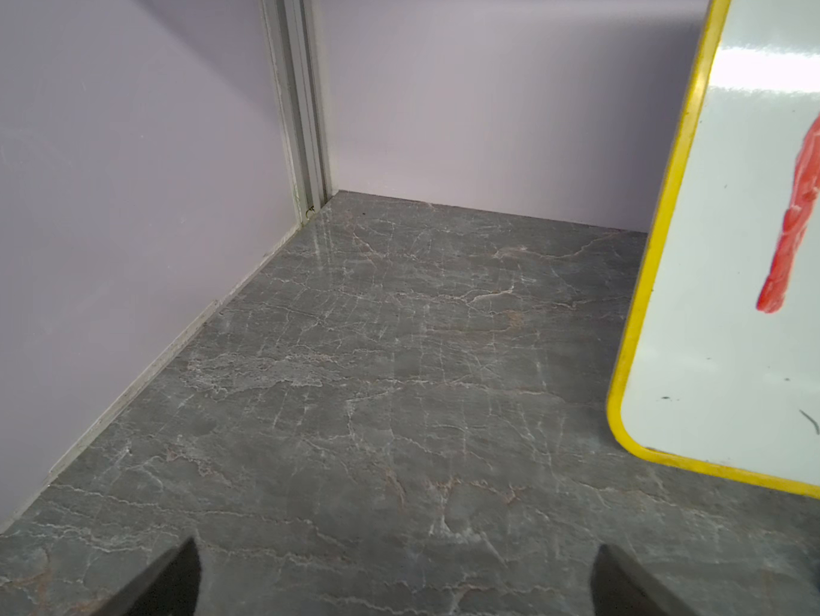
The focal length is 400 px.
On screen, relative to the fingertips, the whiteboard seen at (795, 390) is higher.
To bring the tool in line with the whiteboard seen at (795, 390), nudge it right.
